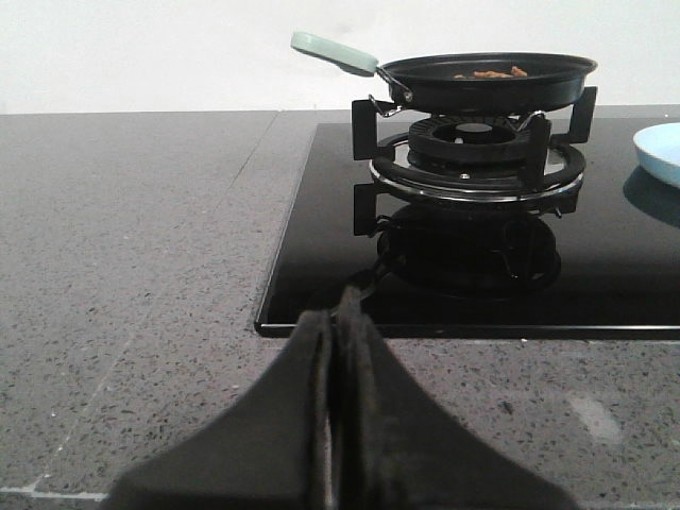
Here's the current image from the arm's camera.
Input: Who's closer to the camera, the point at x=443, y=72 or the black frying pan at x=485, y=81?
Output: The black frying pan at x=485, y=81
